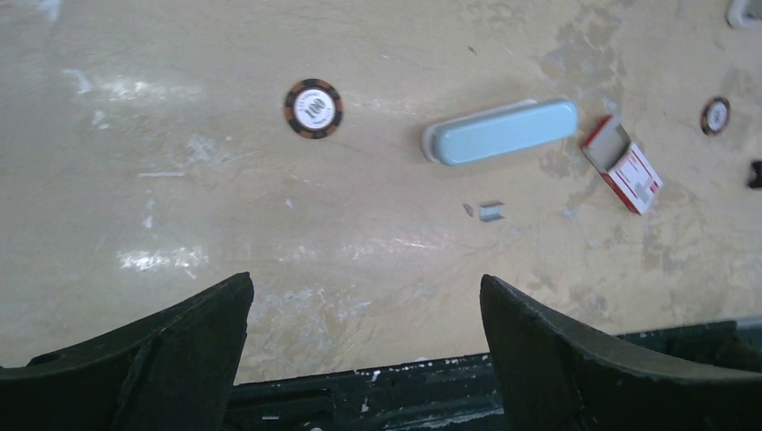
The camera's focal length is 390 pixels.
Query: Check: the orange-and-black poker chip @ column 314, row 108 lies to the left of the end effector?
[A] No
[B] Yes
Result: [B]
Query: Check: the tiny silver-grey staple strip @ column 491, row 212 lies to the left of the end effector?
[A] No
[B] Yes
Result: [A]
Query: Check: the pale blue plastic stapler @ column 500, row 132 lies to the left of the end effector?
[A] No
[B] Yes
Result: [A]
Query: What's the approach distance from the fingertips to the pale blue plastic stapler @ column 500, row 132?
[A] 140 millimetres
[B] 532 millimetres
[C] 273 millimetres
Result: [A]
Query: I need the approach-axis distance from the fingertips to the orange-and-black poker chip @ column 314, row 108.
[A] 216 millimetres
[B] 311 millimetres
[C] 150 millimetres
Result: [C]
